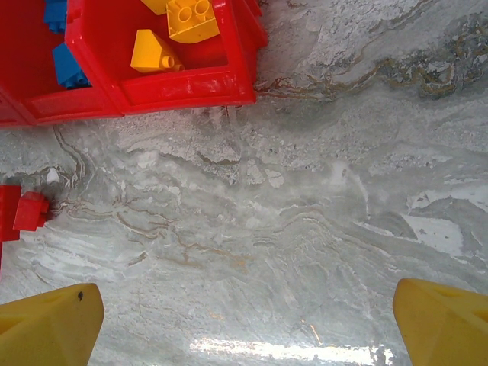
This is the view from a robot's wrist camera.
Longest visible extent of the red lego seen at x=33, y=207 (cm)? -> 4.0cm.
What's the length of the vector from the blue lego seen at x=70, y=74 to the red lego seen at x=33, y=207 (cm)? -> 14.0cm.
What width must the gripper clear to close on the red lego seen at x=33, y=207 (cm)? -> 2.7cm.
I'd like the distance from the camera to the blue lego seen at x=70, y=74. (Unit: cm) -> 27.6cm.
